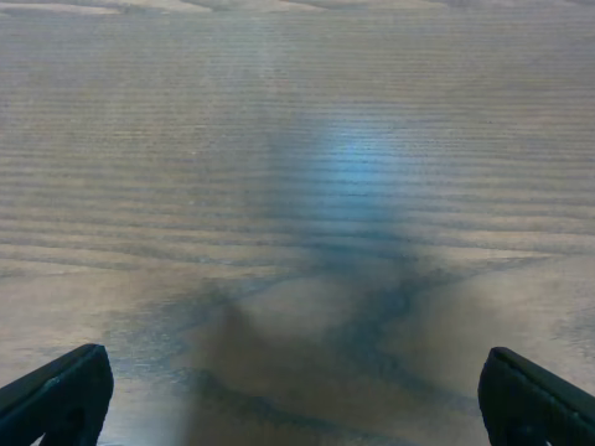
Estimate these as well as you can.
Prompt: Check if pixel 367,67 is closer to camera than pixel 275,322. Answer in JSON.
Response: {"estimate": false}

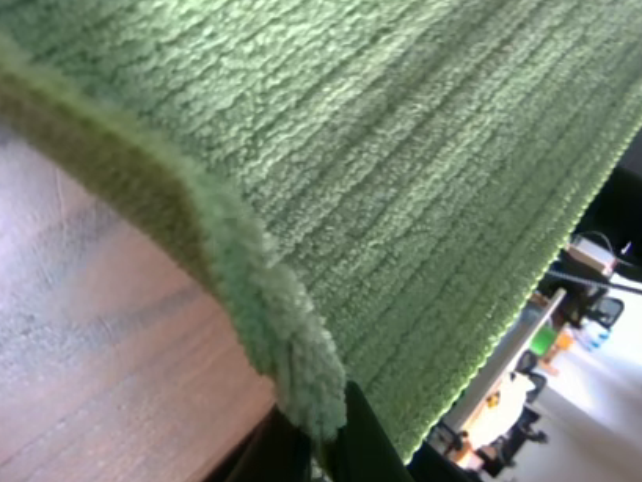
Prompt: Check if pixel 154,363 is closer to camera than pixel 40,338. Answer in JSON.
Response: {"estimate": false}

